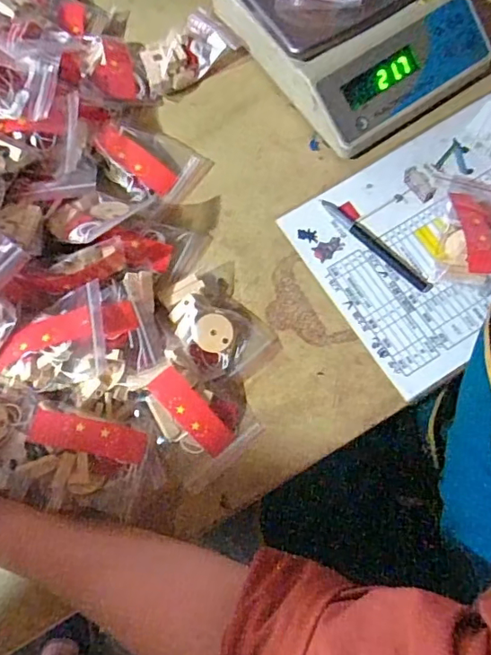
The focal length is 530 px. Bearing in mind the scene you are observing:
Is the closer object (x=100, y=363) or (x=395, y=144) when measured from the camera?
(x=100, y=363)

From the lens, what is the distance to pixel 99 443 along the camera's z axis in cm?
42.1

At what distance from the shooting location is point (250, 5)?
516mm

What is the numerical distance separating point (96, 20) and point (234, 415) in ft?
1.498

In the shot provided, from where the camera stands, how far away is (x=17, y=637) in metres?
0.429

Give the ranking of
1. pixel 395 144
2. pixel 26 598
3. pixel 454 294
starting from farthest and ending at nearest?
1. pixel 395 144
2. pixel 454 294
3. pixel 26 598

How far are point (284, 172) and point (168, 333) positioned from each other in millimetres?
205

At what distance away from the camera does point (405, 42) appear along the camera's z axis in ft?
1.668

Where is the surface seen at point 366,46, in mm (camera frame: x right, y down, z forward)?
(116, -269, 502)

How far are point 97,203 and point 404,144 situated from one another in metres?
0.310

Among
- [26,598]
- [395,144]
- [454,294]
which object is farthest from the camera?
[395,144]

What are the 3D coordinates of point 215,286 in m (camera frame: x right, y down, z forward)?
(-0.028, -0.039, 0.502)

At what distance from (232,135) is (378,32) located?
0.170 meters

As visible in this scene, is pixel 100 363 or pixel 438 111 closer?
pixel 100 363

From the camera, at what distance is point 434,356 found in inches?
18.27

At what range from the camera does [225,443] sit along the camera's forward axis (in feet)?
1.472

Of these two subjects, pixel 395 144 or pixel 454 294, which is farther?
pixel 395 144

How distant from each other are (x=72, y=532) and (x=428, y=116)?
19.93 inches

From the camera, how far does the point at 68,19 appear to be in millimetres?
571

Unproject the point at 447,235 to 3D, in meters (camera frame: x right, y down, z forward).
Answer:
(0.186, -0.084, 0.478)

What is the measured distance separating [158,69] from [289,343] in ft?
1.042

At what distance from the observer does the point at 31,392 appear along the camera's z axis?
1.421 ft

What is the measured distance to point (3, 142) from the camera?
45.3 centimetres
